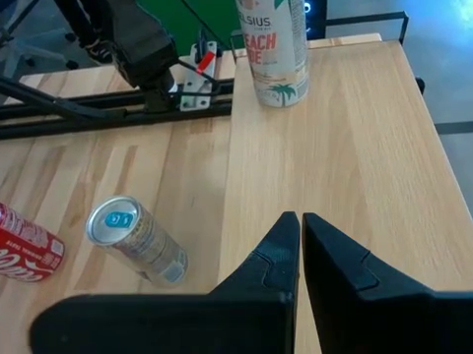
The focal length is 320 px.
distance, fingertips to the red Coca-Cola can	39.2 cm.
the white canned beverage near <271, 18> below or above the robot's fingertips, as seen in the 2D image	Above.
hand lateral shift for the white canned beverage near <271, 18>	1.4 cm to the left.
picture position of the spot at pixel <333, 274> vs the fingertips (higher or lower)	Lower.
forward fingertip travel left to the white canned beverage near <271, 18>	18.4 cm.
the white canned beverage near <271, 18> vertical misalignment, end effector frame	8.2 cm up.
